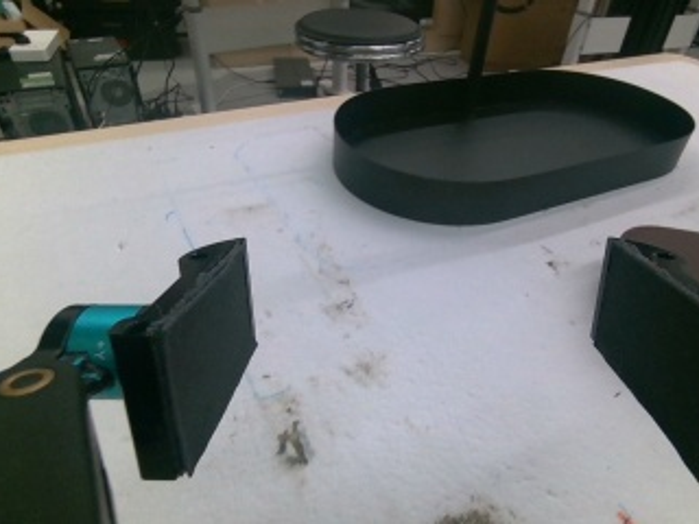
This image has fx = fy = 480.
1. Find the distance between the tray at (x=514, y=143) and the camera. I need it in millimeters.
372 mm or so.
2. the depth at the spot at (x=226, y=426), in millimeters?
Roughly 178 mm from the viewpoint.
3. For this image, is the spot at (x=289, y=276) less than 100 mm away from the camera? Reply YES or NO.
NO
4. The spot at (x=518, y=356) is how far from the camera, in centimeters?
The spot at (x=518, y=356) sits about 20.4 cm away.
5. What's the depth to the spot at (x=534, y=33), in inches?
The depth is 93.6 in.
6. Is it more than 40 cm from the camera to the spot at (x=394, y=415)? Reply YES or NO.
NO
